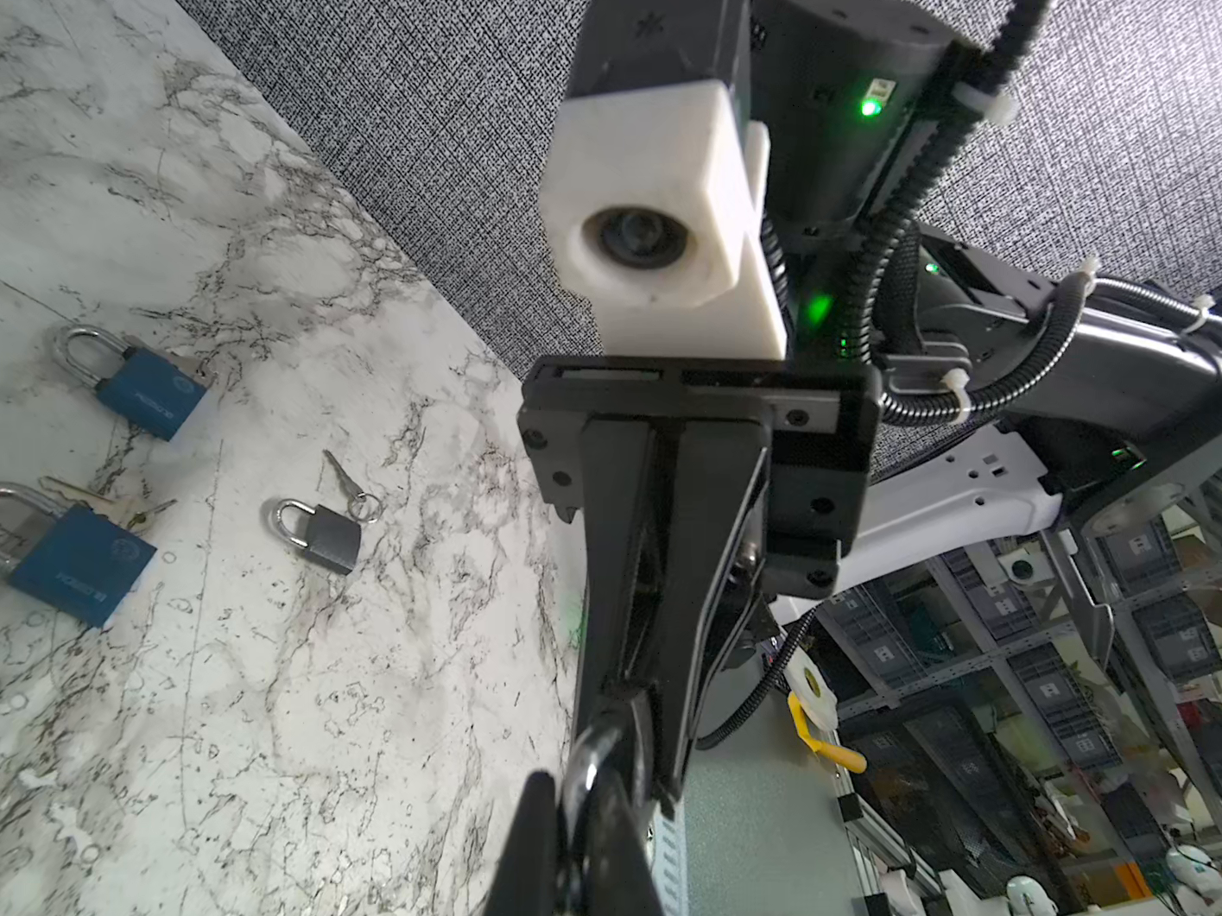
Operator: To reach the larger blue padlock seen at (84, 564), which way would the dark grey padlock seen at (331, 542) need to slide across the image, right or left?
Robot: left
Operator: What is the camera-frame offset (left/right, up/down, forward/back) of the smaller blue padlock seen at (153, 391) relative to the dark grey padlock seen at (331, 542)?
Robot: left 7.1 cm, up 7.4 cm, back 4.3 cm
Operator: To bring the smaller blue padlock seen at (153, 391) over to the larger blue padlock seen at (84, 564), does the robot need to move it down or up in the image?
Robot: down
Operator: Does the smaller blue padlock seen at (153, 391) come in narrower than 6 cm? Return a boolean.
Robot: true
